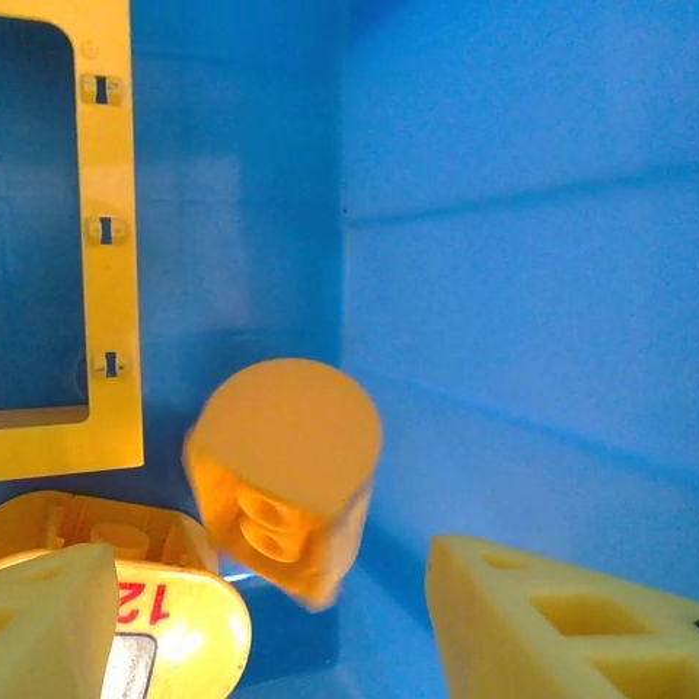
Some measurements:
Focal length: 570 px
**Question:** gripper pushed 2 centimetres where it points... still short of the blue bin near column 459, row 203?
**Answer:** Yes.

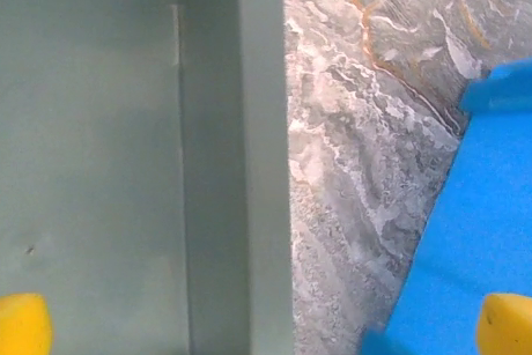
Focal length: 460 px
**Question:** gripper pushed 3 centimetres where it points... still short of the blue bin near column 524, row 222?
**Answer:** Yes.

